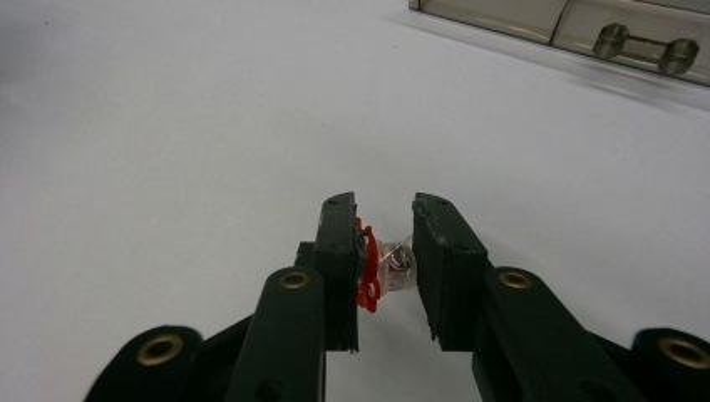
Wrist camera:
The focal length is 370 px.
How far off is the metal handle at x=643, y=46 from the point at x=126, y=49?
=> 282 mm
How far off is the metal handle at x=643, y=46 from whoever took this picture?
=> 150 mm
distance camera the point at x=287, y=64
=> 202 mm
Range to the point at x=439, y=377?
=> 119 mm
